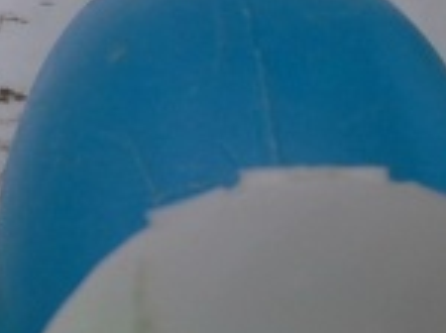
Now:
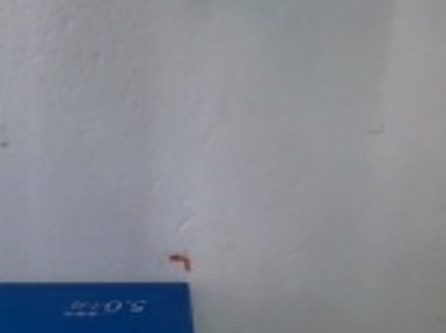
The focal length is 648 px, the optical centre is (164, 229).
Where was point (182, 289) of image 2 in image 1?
out of view
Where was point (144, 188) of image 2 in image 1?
out of view
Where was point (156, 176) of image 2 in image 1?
out of view
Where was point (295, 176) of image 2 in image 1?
out of view
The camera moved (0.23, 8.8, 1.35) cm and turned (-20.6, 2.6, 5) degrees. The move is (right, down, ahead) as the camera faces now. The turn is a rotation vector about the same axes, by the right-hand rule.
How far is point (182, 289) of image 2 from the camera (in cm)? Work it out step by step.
In image 1: out of view, so can't triangulate
Estimated depth ≈ 28.5 cm
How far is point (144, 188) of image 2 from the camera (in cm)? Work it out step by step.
In image 1: out of view, so can't triangulate
Estimated depth ≈ 28.2 cm
